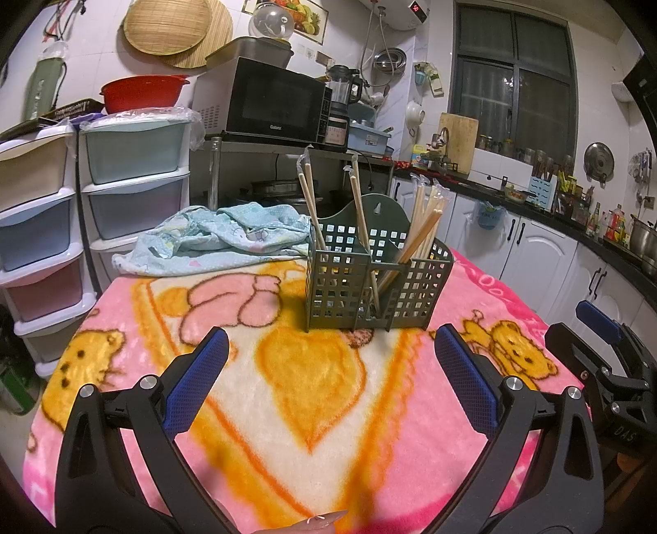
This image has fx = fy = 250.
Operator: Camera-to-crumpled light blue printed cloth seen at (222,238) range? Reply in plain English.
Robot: The depth is 451 mm.
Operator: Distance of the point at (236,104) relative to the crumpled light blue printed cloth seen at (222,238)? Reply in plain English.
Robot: About 472 mm apart.
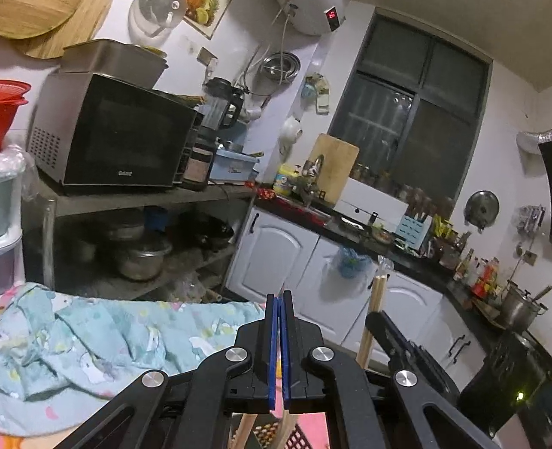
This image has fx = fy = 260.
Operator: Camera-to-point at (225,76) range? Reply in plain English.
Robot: The depth is 1353 mm.
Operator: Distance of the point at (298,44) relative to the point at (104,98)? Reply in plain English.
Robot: About 1619 mm apart.
